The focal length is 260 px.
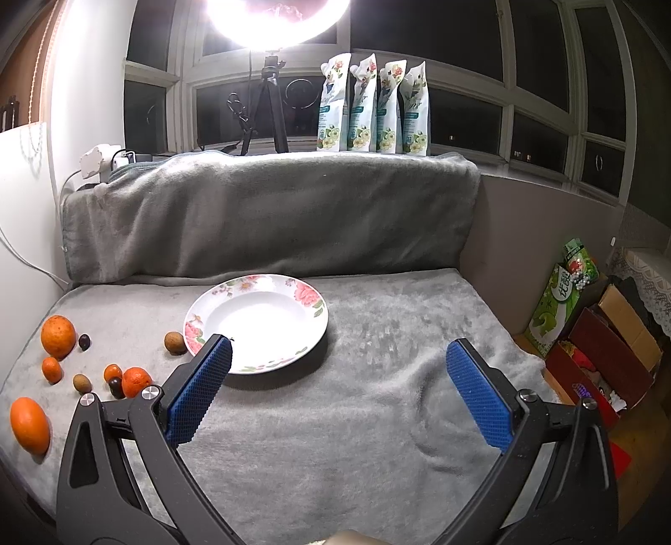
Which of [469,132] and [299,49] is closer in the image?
[299,49]

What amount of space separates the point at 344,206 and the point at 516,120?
136.7 centimetres

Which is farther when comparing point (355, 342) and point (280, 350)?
point (355, 342)

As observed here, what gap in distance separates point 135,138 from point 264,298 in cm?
89.7

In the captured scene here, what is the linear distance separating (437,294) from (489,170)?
116.3 cm

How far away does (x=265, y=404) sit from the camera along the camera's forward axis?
0.734 ft

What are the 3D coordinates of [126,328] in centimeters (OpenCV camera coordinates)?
(-31.5, 8.8, 29.1)

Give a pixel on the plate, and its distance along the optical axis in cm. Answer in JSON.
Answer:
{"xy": [256, 323], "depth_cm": 32.4}

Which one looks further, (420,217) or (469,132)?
(469,132)

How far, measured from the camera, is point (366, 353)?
28.7 centimetres

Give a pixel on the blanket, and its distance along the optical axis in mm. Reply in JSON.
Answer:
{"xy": [377, 420], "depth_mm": 207}

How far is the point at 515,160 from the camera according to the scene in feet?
3.602

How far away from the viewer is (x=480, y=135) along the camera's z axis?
106.3 cm

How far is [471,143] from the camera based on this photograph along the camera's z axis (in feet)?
3.571

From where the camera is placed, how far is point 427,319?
13.16 inches

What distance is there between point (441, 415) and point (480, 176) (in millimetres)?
373

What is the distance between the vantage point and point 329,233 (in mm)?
404

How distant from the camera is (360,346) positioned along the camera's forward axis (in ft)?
0.976

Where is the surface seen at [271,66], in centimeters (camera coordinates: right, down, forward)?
(-11.8, -37.7, 35.3)
